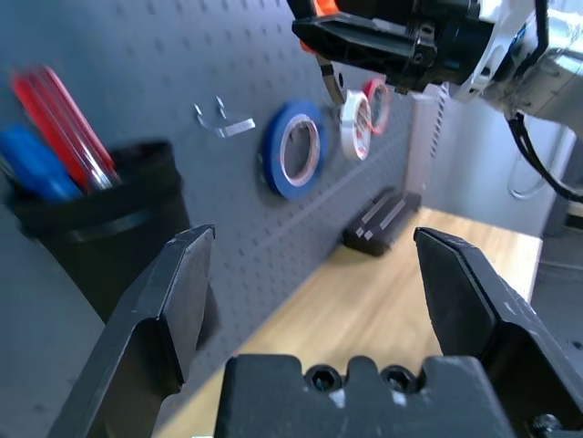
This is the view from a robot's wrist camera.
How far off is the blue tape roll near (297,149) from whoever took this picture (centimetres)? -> 44.9 centimetres from the camera.
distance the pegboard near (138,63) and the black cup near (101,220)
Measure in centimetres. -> ~14.9 centimetres
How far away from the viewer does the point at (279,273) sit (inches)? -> Roughly 19.5 inches from the viewpoint.
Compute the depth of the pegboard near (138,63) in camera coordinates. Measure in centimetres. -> Estimated at 25.8 centimetres.
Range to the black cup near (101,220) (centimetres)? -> Somewhere near 16.3 centimetres.
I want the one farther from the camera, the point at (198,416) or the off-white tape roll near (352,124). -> It would be the off-white tape roll near (352,124).
